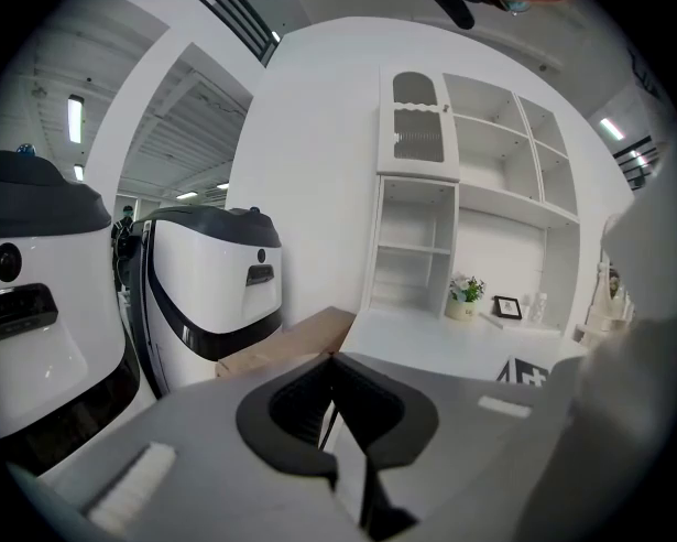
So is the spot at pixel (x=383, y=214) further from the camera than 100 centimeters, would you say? No
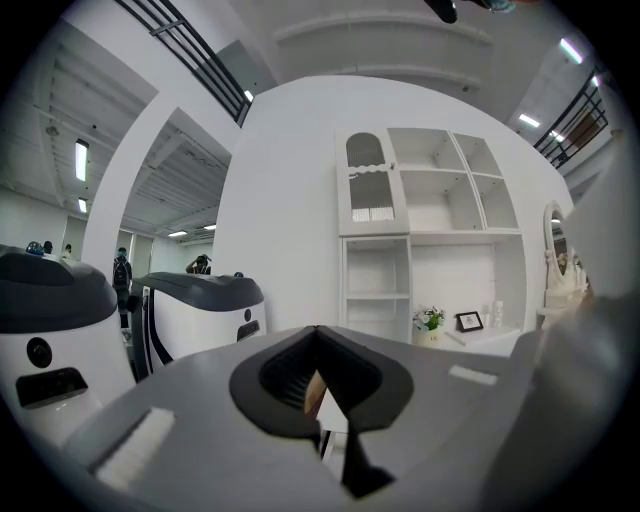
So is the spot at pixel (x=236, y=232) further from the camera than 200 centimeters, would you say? No
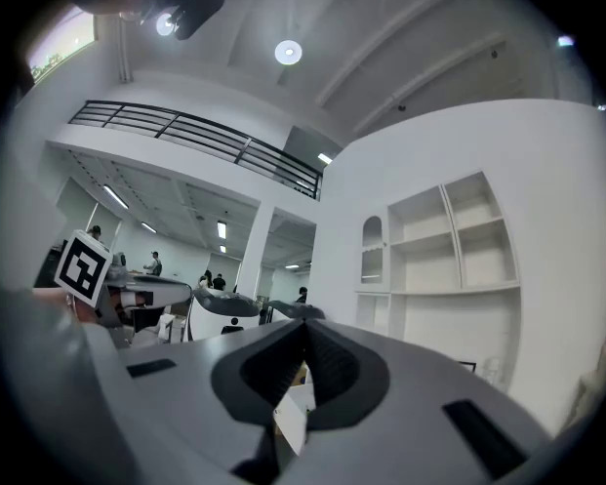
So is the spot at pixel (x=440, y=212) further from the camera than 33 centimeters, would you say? Yes
